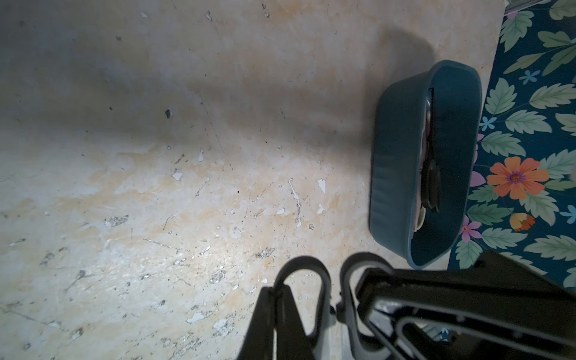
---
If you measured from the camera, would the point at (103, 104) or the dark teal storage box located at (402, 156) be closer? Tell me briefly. The point at (103, 104) is nearer.
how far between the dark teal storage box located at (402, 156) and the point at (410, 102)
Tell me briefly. About 0.058 m apart.
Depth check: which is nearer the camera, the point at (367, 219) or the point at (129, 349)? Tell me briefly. That's the point at (129, 349).
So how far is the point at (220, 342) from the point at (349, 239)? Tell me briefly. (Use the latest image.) Roughly 0.197 m in a straight line.
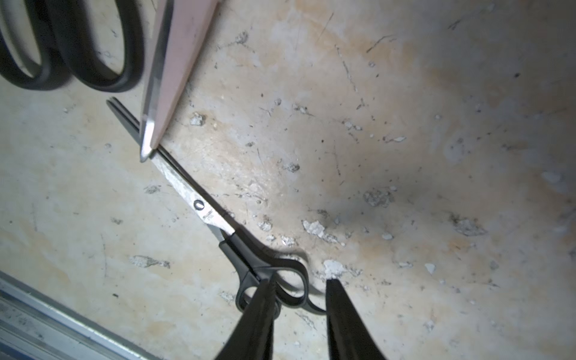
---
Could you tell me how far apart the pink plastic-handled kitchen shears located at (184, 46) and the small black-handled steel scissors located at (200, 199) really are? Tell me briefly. Close to 0.071 m.
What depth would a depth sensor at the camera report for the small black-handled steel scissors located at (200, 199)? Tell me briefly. 0.114 m from the camera.
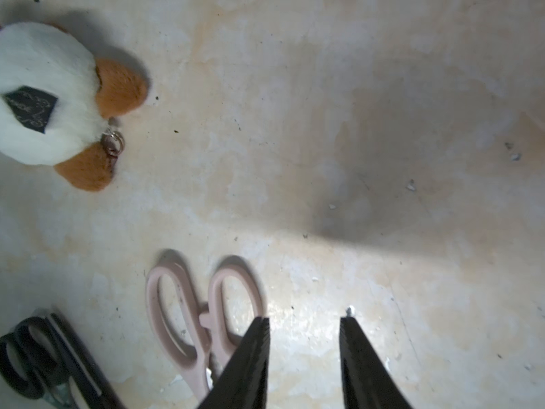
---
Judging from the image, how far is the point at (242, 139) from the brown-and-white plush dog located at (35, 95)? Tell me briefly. approx 0.099 m
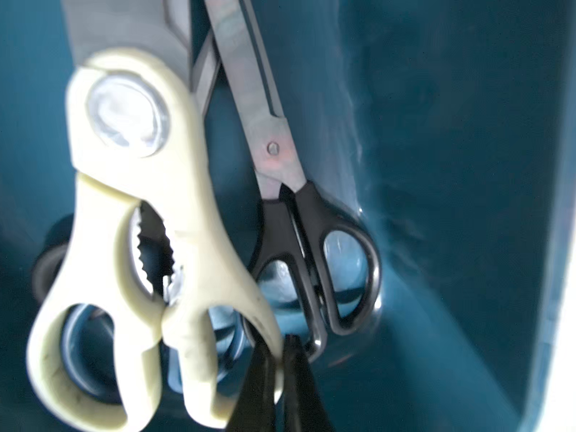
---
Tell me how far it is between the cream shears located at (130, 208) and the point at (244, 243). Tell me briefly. ~0.050 m
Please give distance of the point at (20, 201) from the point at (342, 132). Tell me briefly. approx 0.127 m
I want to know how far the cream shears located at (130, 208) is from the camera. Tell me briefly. Close to 0.066 m.
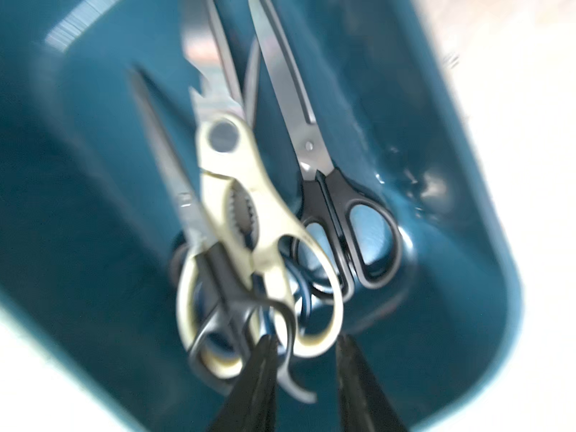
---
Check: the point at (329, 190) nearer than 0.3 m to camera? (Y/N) Y.
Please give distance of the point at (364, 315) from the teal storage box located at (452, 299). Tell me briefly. Looks like 0.054 m.
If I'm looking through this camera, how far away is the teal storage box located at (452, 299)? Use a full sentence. The camera is 0.122 m from the teal storage box located at (452, 299).
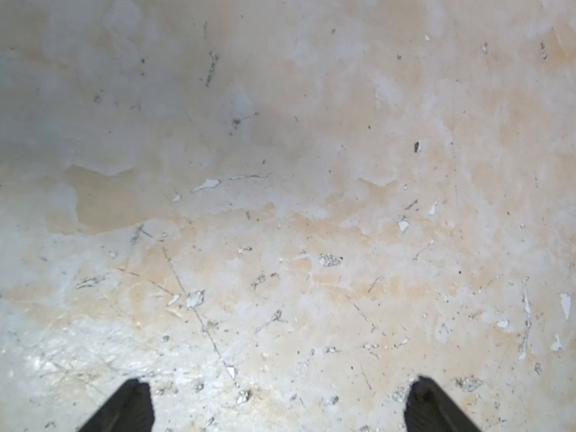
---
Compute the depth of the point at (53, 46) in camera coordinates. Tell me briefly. About 0.154 m from the camera.
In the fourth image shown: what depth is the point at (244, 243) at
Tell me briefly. Somewhere near 0.107 m.
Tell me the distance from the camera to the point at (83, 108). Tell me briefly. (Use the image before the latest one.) Around 0.135 m.
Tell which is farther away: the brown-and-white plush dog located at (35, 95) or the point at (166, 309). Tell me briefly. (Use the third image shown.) That's the point at (166, 309).
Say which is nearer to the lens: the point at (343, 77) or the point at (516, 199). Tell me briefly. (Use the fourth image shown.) It looks like the point at (516, 199) is nearer.
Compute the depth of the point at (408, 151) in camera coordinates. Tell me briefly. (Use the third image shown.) I'd estimate 0.118 m.
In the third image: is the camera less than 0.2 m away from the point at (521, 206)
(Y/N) Y.
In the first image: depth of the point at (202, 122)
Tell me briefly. The point at (202, 122) sits about 0.169 m away.
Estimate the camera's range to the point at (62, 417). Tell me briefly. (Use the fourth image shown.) It's about 0.080 m away.
